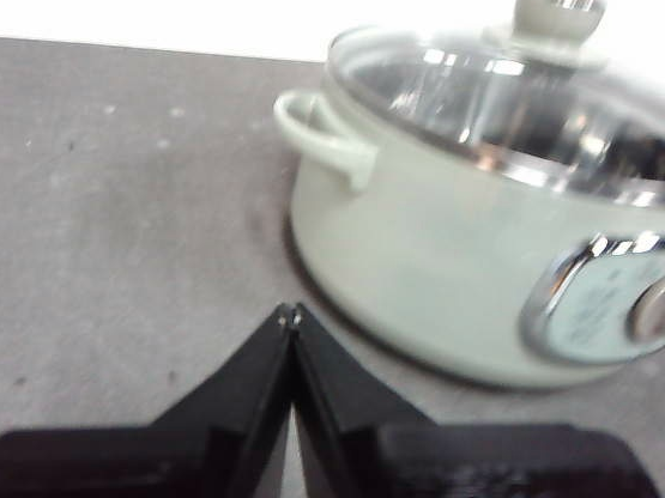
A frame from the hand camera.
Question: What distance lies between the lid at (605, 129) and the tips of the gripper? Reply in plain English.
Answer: About 34.5 cm.

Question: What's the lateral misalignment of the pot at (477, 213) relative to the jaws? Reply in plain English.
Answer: Just about 8.4 cm right.

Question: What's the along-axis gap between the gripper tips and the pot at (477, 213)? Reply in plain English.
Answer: Something like 11.3 cm.

